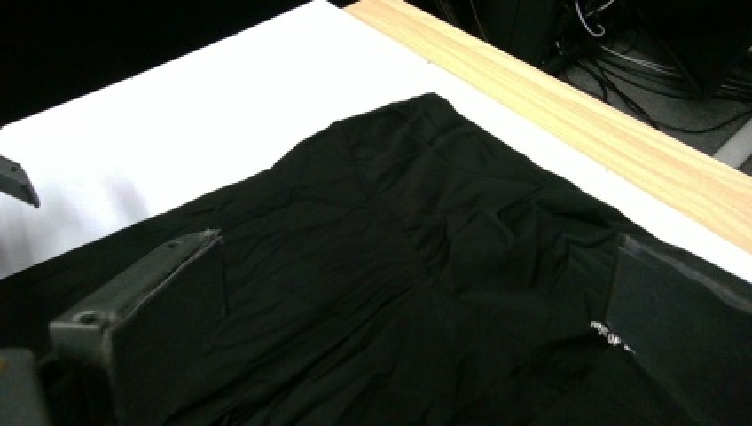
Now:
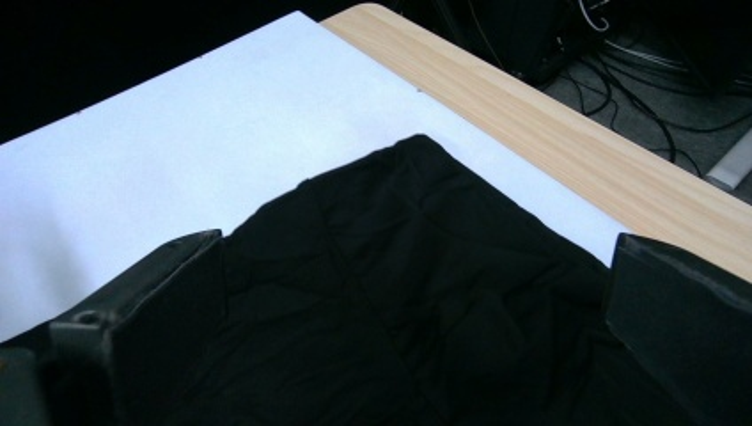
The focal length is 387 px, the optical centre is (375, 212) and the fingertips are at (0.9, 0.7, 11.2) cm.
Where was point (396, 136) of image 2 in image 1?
[410, 94]
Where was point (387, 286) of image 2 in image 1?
[404, 201]
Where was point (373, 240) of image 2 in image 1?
[392, 169]
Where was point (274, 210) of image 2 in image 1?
[308, 146]
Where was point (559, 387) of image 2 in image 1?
[541, 273]
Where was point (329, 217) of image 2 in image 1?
[354, 152]
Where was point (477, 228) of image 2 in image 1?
[478, 163]
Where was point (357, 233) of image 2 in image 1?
[378, 163]
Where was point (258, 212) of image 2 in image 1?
[295, 147]
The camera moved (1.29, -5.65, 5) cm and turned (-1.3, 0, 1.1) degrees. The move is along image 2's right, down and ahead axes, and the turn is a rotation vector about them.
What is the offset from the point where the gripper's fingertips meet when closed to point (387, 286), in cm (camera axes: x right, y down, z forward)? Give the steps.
In image 1: (404, 201)
Lens distortion: small
Corrected for the turn = (404, 201) rotated by (1.3, 0, -1.1) degrees = (404, 192)
Parallax in y = 192 - 286 = -94 px
Pixels from centre = 192 - 212 = -20 px
Depth = (focal length * move down - pixels from centre * move ahead) / parallax = (387 * (-5.65) - (-20) * 5) / (-94) = (-2186.55 - (-100)) / (-94) = -2086.55 / (-94) = 22.2 cm
Right of the camera = (x - centre x) * depth / focal length = (387 - 375) * 22.2 / 387 = 0.7 cm
Down from the camera = (y - centre y) * depth / focal length = (286 - 212) * 22.2 / 387 = 4.2 cm
Offset = (right, down, depth) - fingertips = (0.7, 4.2, 22.2) - (0.9, 0.7, 11.2) = (-0.2, 3.5, 11.0) cm
Between the fingers? no
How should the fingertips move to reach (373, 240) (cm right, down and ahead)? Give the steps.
In image 1: (392, 169)
Lens distortion: small
Corrected for the turn = (392, 169) rotated by (1.3, 0, -1.1) degrees = (391, 160)
Parallax in y = 160 - 240 = -80 px
Pixels from centre = 160 - 212 = -52 px
Depth = (focal length * move down - pixels from centre * move ahead) / parallax = (387 * (-5.65) - (-52) * 5) / (-80) = (-2186.55 - (-260)) / (-80) = -1926.55 / (-80) = 24.1 cm
Right of the camera = (x - centre x) * depth / focal length = (373 - 375) * 24.1 / 387 = -0.1 cm
Down from the camera = (y - centre y) * depth / focal length = (240 - 212) * 24.1 / 387 = 1.7 cm
Offset = (right, down, depth) - fingertips = (-0.1, 1.7, 24.1) - (0.9, 0.7, 11.2) = (-1.0, 1.0, 12.9) cm
Between the fingers? no
